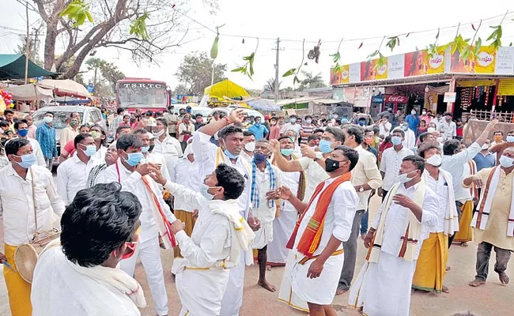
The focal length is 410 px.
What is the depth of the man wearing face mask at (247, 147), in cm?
486.3
